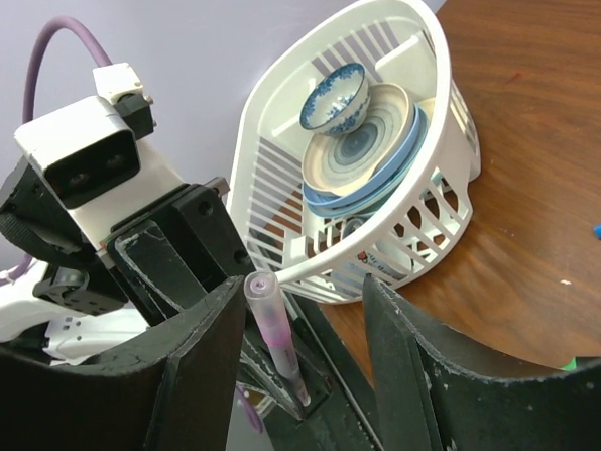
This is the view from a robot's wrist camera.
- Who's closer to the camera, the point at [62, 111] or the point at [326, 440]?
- the point at [62, 111]
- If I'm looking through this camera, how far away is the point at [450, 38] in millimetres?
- 630 millimetres
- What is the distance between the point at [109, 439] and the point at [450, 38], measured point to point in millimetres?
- 714 millimetres
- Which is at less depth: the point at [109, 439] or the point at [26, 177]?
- the point at [109, 439]
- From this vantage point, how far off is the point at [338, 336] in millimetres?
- 536 millimetres
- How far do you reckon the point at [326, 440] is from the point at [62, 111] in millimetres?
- 454 millimetres
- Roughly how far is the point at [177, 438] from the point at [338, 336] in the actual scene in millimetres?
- 485 millimetres
